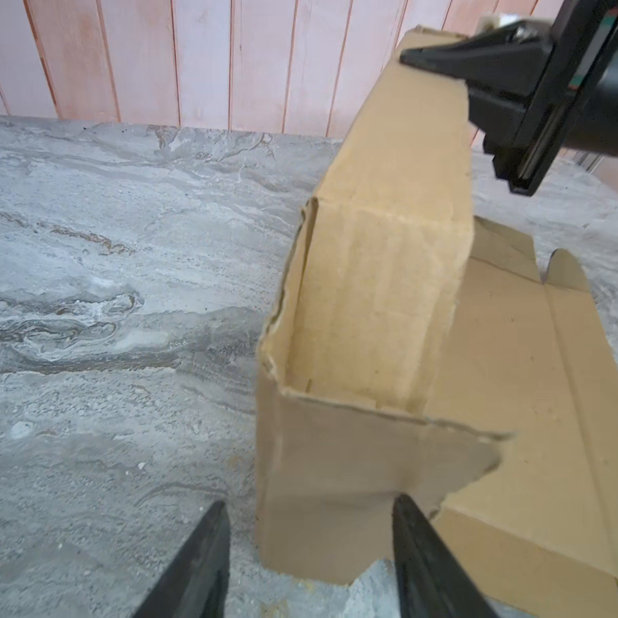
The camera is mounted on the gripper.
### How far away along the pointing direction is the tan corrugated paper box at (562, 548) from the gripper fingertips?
That'd be 6.1 cm.

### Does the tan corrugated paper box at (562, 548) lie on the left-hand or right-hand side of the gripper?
Right, as far as I can tell.

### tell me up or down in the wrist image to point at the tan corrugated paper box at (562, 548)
It has to go down to point at the tan corrugated paper box at (562, 548).

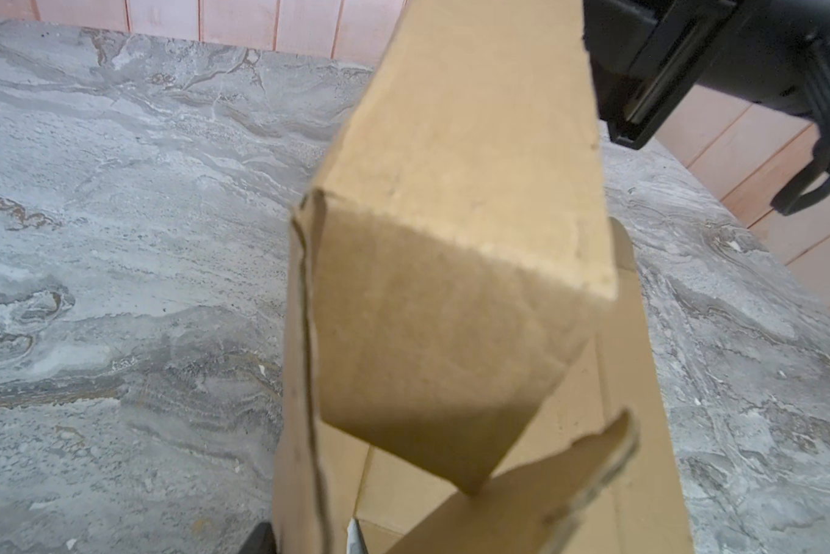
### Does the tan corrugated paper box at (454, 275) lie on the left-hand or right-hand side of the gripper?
Right, as far as I can tell.

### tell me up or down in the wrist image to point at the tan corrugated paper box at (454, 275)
It has to go up to point at the tan corrugated paper box at (454, 275).

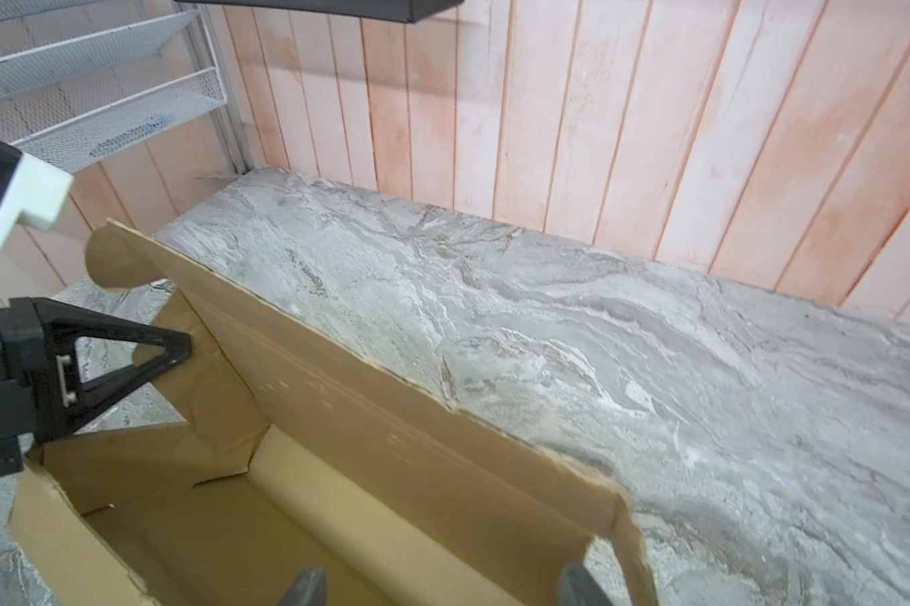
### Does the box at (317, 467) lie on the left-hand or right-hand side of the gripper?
Left, as far as I can tell.

